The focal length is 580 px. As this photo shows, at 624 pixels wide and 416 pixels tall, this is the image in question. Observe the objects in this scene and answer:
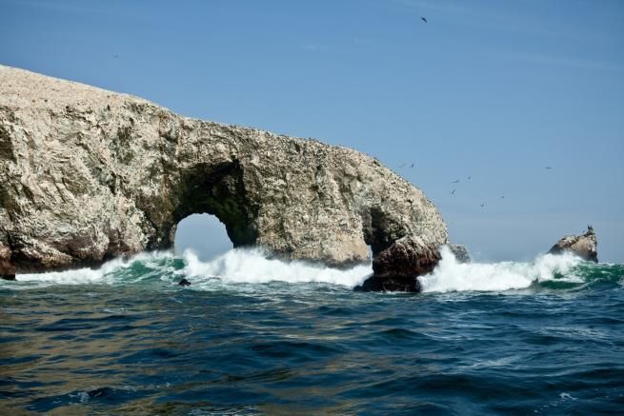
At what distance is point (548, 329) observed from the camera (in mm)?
13539

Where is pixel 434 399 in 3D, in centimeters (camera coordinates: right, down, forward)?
(170, 264, 796)

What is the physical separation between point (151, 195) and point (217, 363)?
29848mm

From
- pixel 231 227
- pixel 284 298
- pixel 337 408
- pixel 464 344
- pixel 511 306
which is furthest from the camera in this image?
pixel 231 227

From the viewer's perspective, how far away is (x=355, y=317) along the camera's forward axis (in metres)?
16.0

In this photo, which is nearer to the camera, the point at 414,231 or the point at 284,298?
the point at 284,298

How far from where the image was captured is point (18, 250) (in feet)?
96.8

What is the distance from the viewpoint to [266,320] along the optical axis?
15.1 m

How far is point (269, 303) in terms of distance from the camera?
19484 mm

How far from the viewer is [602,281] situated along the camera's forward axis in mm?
26016

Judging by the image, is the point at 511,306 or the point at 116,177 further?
the point at 116,177

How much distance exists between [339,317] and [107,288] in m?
11.6

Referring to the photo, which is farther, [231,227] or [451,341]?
[231,227]

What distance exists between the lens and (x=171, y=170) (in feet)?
129

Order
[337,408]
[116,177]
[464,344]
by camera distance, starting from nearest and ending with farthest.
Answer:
[337,408] < [464,344] < [116,177]

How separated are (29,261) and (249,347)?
2281 cm

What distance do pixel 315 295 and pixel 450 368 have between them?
1368cm

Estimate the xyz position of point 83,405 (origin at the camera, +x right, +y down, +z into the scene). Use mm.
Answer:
(-2956, 2550, 7453)

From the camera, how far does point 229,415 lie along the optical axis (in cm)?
717

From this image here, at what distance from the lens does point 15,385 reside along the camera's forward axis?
8.27 m

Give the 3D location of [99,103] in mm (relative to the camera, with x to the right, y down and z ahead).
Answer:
(-13280, -6551, 36031)

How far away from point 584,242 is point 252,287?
2820cm

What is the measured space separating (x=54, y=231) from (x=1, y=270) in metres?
3.54
